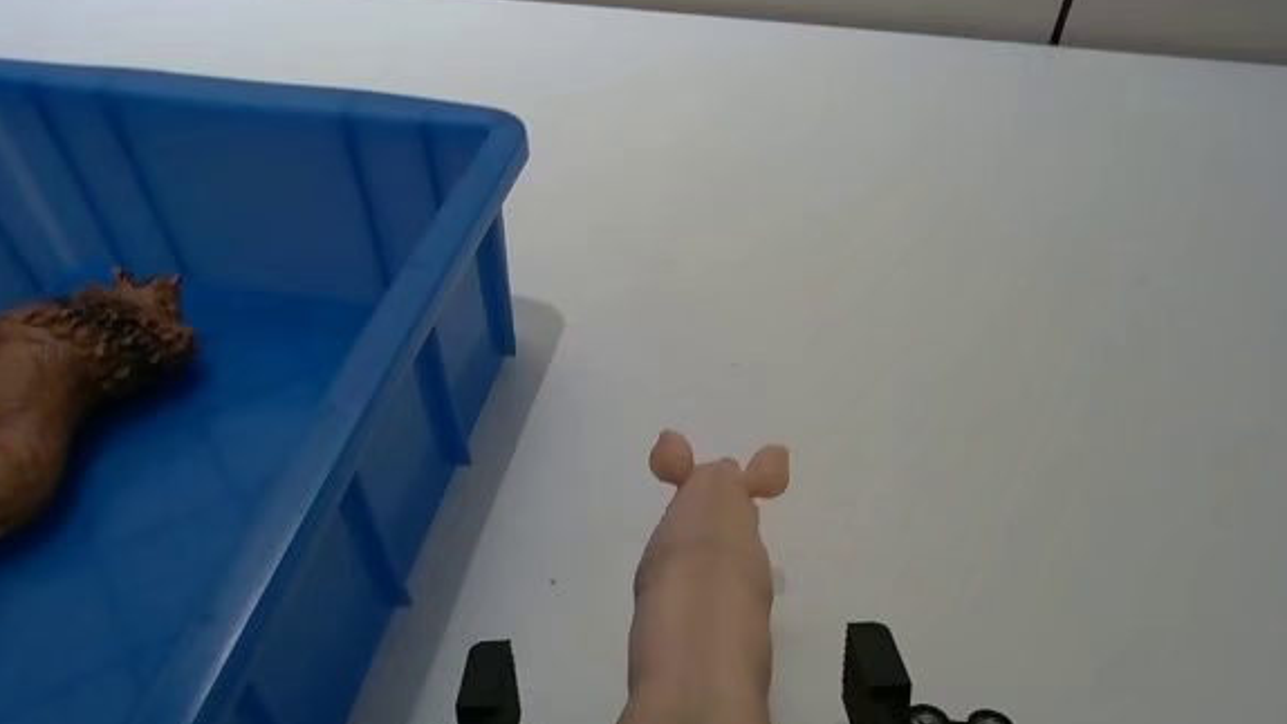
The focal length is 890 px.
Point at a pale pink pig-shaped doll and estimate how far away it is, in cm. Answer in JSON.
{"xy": [707, 572], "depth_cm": 17.3}
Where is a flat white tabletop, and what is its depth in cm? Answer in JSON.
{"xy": [1019, 303], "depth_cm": 30.8}
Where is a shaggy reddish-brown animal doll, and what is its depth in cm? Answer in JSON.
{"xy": [45, 379], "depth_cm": 23.1}
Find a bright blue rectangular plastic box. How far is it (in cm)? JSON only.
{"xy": [404, 456], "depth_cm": 20.9}
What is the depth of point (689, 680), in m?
0.156
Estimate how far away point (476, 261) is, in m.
0.246
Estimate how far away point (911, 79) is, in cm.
41.1
